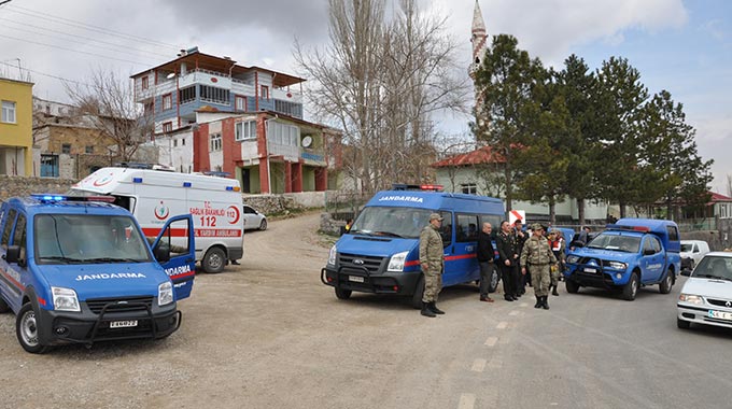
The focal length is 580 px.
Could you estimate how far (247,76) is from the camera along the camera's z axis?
59719mm

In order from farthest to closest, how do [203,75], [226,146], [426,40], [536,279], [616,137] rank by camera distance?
[203,75] > [226,146] > [616,137] > [426,40] > [536,279]

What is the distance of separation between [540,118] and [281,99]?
125ft

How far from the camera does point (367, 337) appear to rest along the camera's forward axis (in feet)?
28.9

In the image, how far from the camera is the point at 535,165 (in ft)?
98.2

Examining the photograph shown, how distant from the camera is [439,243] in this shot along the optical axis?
10.9 metres

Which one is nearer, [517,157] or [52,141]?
[517,157]

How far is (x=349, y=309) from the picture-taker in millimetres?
11234

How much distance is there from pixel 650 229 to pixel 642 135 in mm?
22580

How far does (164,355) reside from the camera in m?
7.37

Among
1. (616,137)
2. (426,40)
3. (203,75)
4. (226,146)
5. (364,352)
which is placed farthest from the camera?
(203,75)

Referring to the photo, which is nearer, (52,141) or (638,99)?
(638,99)

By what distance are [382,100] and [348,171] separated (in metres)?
5.29

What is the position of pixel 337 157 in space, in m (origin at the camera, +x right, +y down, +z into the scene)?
(-1.80, -2.96, 36.34)

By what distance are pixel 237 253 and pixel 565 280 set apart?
9.36 metres

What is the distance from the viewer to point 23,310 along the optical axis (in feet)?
23.9

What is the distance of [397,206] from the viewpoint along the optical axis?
12.6 metres

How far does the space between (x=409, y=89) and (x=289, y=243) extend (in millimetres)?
9827

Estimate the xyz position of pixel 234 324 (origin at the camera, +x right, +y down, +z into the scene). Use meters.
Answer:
(-2.15, 1.96, 9.40)

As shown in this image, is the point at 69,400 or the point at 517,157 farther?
the point at 517,157

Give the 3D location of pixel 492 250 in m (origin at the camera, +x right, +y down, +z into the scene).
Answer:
(2.85, 1.03, 12.97)

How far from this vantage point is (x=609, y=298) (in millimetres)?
14922

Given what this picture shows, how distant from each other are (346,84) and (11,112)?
67.7 ft
